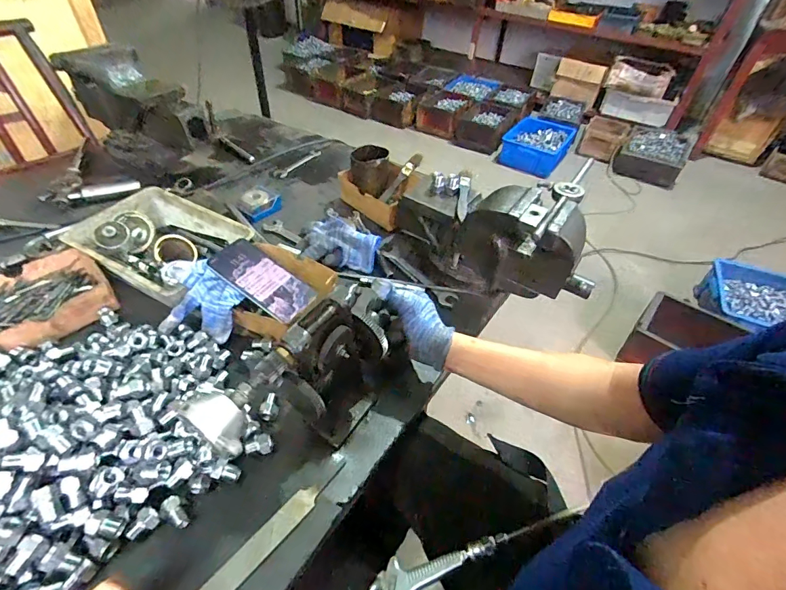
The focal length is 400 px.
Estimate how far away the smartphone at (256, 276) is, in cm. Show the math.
Edges: (221, 249), (303, 311)
Actual size across the view ~ 15.1 cm
Apparent size = sqrt((303 - 221)**2 + (311 - 249)**2) = 103 px
Distance = focal length * actual size / apparent size = 400 * 15.1 / 103 = 58.6 cm
